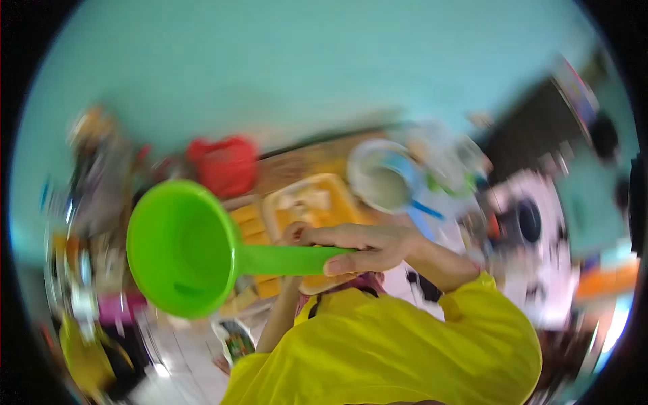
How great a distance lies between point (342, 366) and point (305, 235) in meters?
0.151

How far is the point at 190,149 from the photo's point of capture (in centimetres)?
50.1

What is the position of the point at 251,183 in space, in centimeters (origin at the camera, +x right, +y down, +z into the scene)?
(-26.6, -7.9, 68.1)

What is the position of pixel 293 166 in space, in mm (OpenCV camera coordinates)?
(-130, -144, 748)

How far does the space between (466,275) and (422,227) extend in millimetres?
343

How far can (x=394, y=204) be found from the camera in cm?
60.3

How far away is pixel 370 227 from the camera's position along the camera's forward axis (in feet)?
0.651

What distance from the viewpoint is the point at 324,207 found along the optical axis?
624 mm

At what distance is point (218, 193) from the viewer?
0.608 metres

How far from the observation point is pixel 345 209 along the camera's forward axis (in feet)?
2.042

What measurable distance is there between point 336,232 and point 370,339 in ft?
0.457

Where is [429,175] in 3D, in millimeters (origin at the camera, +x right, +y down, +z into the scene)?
(367, -109, 688)

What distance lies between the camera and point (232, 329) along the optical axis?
2.368 ft

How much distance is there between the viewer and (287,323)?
380mm

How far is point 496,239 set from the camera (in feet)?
4.048

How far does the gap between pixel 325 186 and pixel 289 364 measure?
0.501 meters

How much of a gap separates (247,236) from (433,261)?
1.778 ft
